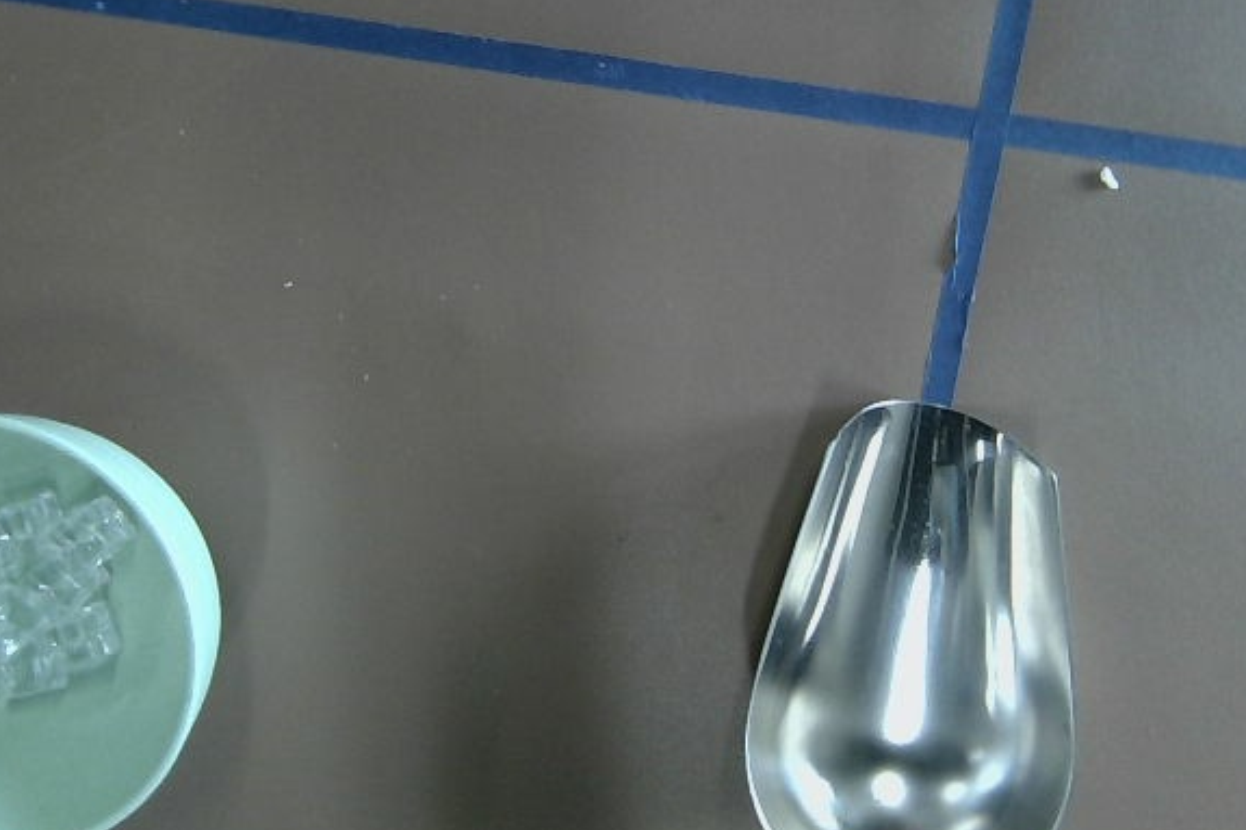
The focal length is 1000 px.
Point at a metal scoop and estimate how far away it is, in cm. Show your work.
Pixel: (911, 698)
Edges: (770, 631), (1067, 631)
Apparent size = 1067 - 770 = 297 px
Real size ≈ 9.2 cm
Distance from the camera = focal length * real size / apparent size = 1000 * 9.2 / 297 = 31.0 cm
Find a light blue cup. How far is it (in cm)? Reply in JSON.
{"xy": [27, 776], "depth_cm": 32.2}
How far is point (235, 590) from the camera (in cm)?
34.4
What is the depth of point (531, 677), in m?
0.340
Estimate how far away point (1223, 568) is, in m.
0.322
